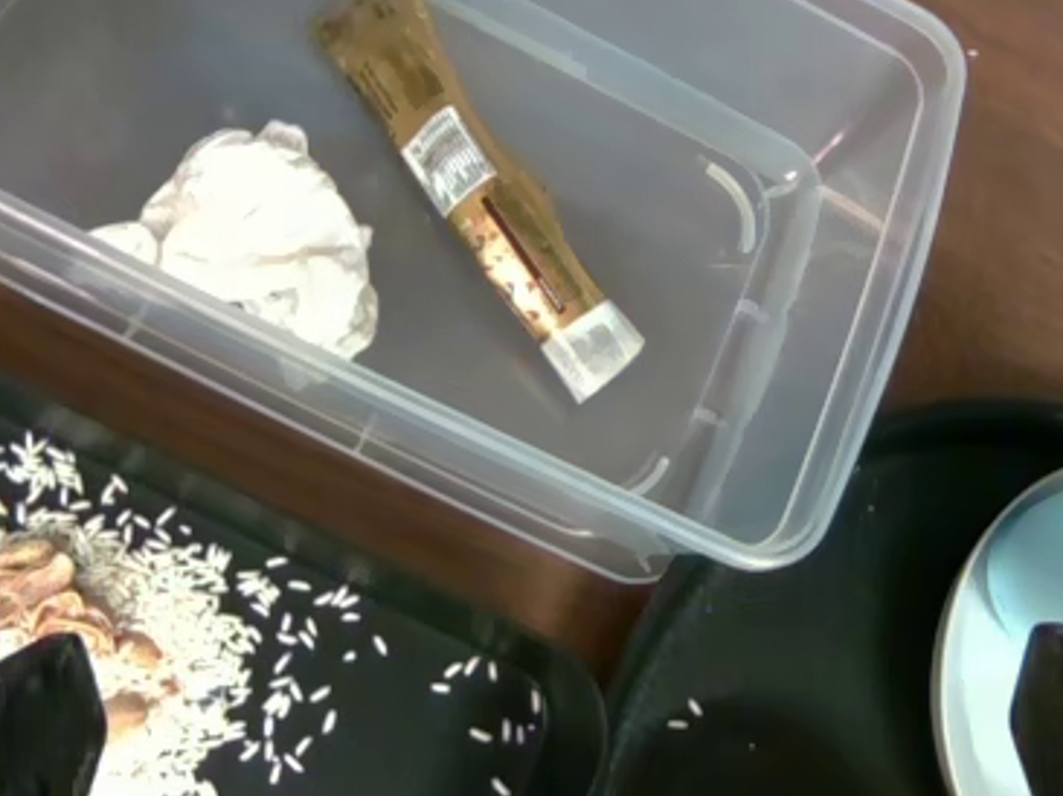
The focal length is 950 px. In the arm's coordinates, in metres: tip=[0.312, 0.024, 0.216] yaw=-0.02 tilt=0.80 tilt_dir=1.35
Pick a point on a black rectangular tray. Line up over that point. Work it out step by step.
Black rectangular tray: pixel (405, 780)
Going straight down, the gripper lands at: (417, 670)
Offset right in the image ≈ -0.001 m
Offset up in the image ≈ -0.032 m
Image right, in the arm's axes = (cos(yaw), sin(yaw)) = (cos(-0.02), sin(-0.02)) = (1.000, -0.020)
Image up, in the arm's axes = (-sin(yaw), cos(yaw)) = (0.020, 1.000)
Move = offset right × image right + offset up × image up = -0.001 × (1.000, -0.020) + (-0.032) × (0.020, 1.000) = (-0.002, -0.032) m
Target = tip + move = (0.312, 0.024) + (-0.002, -0.032) = (0.310, -0.008) m
Distance to move = √((-0.002)² + (-0.032)²) = 0.032 m
Lined up before moving (within 0.02 m)? 0.032 ≥ 0.02, so no
